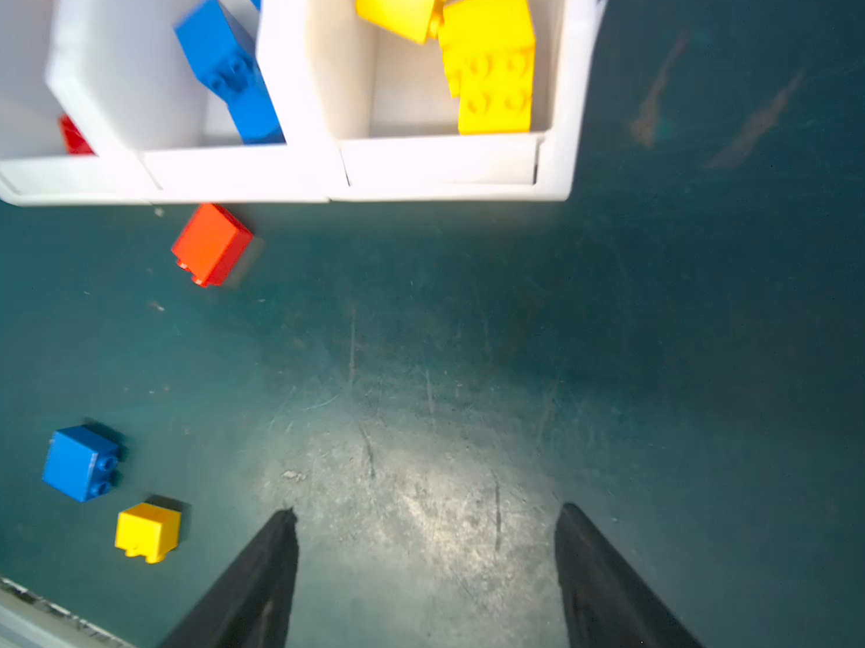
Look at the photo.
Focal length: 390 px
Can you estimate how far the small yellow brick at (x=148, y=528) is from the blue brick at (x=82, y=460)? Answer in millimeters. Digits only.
65
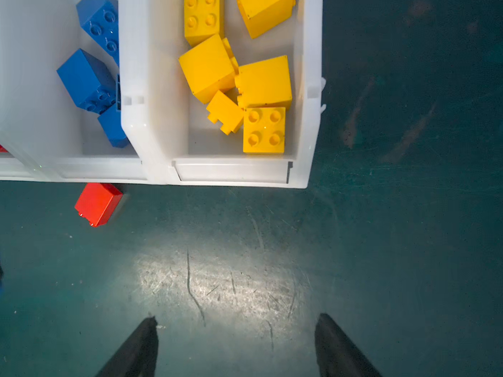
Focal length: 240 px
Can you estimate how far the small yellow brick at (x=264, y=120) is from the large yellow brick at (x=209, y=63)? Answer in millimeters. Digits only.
65
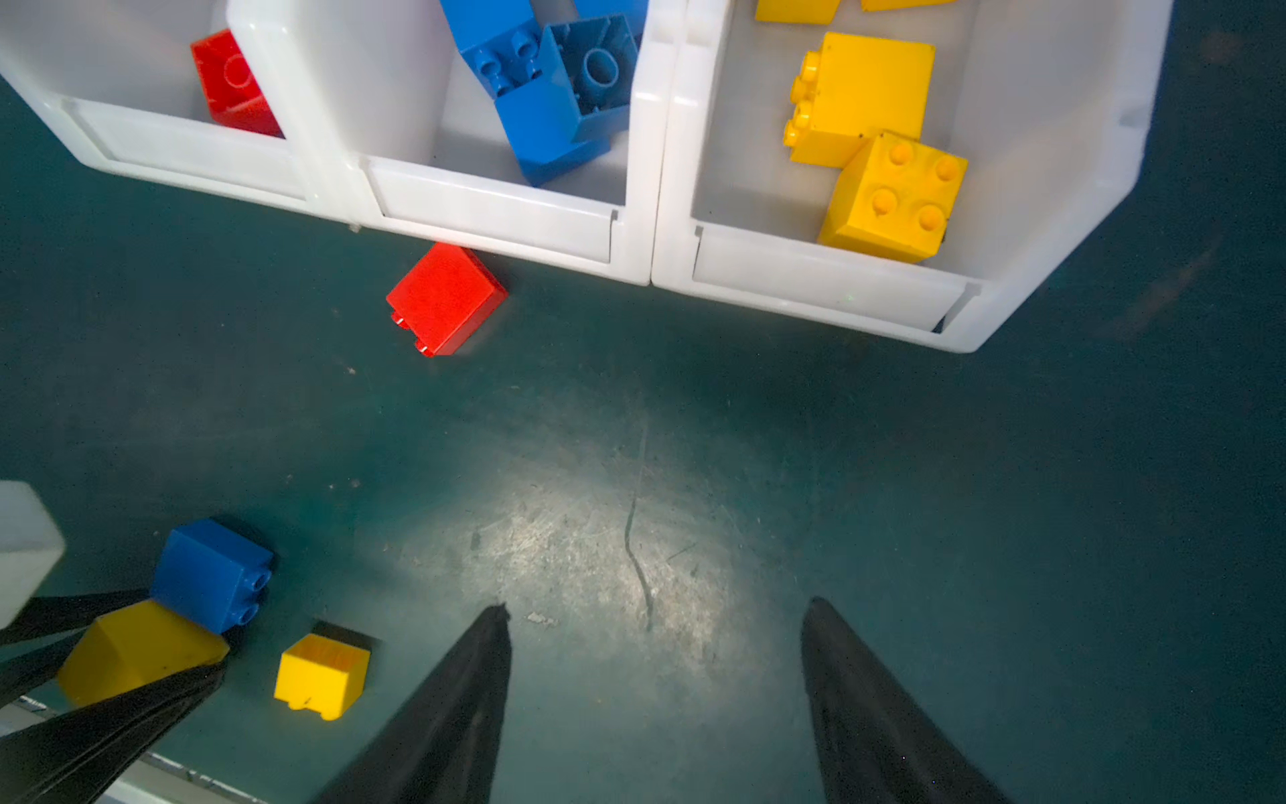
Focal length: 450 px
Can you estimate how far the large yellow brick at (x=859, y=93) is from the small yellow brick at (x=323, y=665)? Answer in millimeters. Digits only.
309
